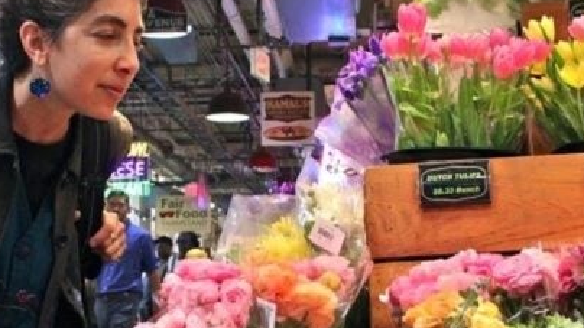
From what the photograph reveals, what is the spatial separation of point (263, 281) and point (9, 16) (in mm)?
707

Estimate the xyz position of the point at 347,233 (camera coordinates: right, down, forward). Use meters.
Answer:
(0.09, 0.11, 1.60)

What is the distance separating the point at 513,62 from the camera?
1.62 metres

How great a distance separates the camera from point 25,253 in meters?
1.75

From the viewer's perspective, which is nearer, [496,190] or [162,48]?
[496,190]

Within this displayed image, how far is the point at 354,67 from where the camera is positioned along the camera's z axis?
187cm

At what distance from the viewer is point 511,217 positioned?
5.23 feet

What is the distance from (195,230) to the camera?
742 inches

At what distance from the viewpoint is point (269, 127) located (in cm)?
1162

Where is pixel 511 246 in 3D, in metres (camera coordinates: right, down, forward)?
(0.34, 0.13, 1.59)

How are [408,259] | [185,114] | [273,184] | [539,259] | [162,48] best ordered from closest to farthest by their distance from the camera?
1. [539,259]
2. [408,259]
3. [162,48]
4. [185,114]
5. [273,184]

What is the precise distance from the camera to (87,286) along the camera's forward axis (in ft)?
6.90

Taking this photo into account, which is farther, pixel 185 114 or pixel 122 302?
pixel 185 114

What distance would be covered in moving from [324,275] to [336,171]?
60 centimetres

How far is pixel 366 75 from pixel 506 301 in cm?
59

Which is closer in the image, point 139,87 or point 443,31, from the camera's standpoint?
point 443,31

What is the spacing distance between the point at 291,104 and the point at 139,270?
4.85 metres

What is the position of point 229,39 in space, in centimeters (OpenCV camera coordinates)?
(-81, -160, 1344)

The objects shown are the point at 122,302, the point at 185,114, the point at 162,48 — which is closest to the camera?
the point at 122,302

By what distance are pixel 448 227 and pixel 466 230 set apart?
0.09ft

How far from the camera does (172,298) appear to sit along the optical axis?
4.53 feet

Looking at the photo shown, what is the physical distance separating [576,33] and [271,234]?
577 millimetres

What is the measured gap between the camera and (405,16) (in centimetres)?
168
